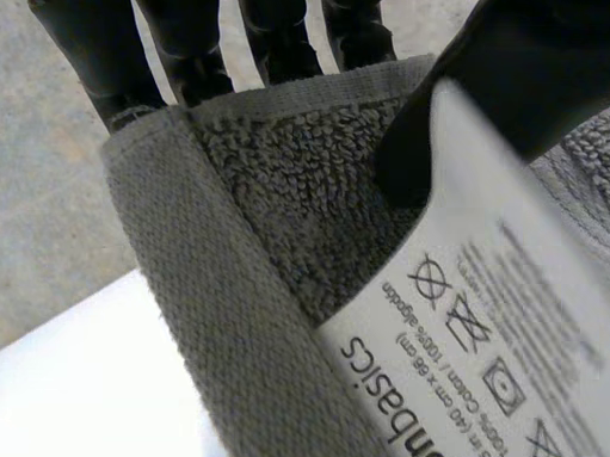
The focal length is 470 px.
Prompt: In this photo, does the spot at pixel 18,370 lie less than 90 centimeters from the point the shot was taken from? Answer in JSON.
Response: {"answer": true}

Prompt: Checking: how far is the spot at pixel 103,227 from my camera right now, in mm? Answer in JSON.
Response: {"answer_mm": 549}

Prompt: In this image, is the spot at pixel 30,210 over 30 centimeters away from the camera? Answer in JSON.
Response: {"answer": true}

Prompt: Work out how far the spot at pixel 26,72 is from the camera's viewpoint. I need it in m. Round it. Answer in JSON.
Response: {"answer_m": 0.49}

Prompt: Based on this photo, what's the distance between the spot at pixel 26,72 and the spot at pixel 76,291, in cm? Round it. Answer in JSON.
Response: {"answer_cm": 24}

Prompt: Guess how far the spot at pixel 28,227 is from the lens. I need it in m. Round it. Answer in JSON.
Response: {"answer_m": 0.52}

